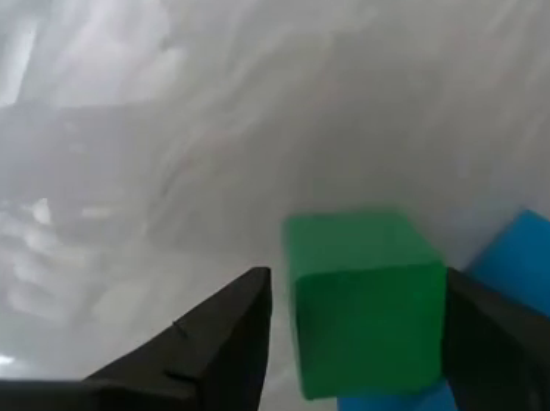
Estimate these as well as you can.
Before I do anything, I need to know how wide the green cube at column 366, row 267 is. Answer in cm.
roughly 3.0 centimetres
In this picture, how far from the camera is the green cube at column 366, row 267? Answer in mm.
roughly 89 millimetres
